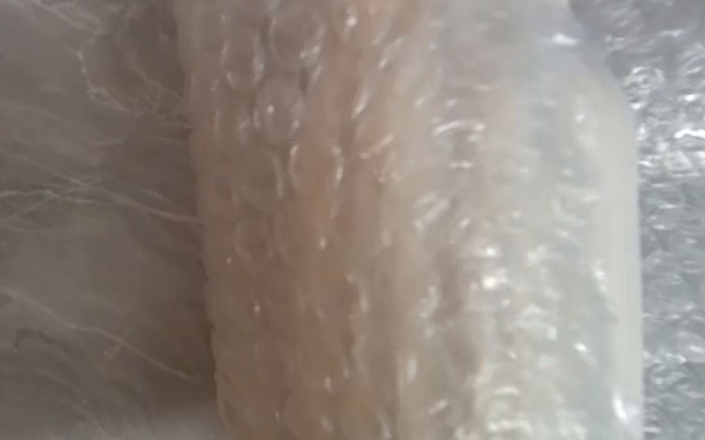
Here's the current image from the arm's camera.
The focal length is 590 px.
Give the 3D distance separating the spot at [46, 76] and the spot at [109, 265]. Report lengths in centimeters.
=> 4.6 cm
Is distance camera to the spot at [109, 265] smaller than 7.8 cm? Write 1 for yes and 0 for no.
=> 0
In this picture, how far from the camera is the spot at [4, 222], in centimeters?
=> 12.8 cm
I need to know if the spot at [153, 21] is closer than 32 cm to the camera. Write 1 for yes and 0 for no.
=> 1
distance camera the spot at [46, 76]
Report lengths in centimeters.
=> 13.2 cm
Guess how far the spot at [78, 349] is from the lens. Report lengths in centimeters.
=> 13.2 cm
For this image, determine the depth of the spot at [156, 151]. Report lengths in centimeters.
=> 13.8 cm
